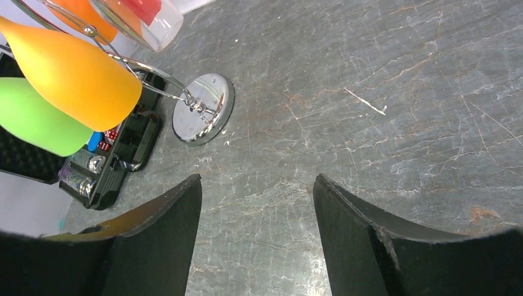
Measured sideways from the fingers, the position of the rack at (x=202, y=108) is 102 millimeters to the left.
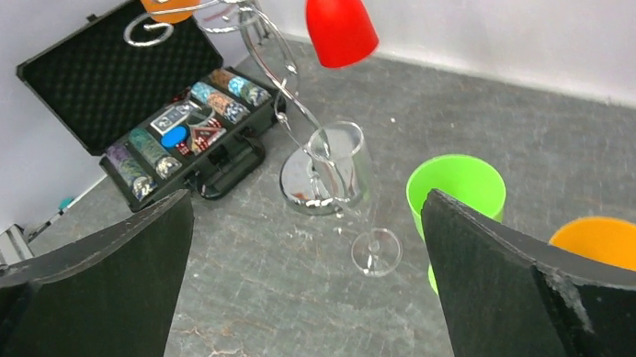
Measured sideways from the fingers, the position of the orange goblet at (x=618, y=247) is 229 millimeters to the right.
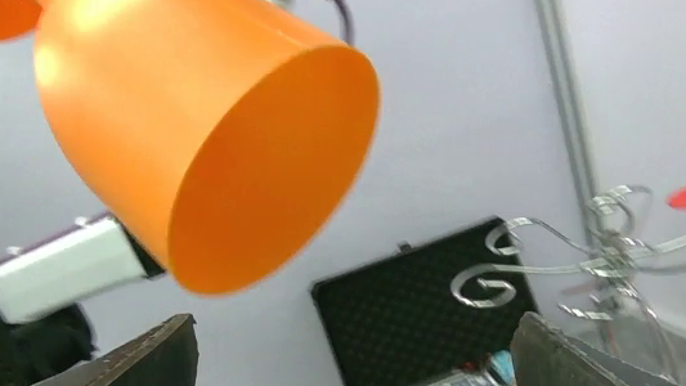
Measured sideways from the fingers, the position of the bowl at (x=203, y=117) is 36 millimeters to the left.
